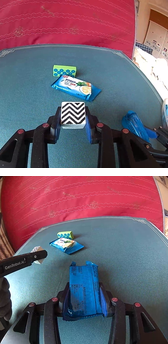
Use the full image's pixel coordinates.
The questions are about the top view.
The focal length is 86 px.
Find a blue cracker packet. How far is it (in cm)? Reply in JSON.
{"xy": [76, 87], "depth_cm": 18.8}
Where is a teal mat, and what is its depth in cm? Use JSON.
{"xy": [10, 93], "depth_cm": 17.3}
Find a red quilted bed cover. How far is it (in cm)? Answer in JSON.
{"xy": [59, 16], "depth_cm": 35.9}
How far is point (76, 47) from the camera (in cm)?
40.5
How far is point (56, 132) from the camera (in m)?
0.07
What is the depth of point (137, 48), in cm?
83.7
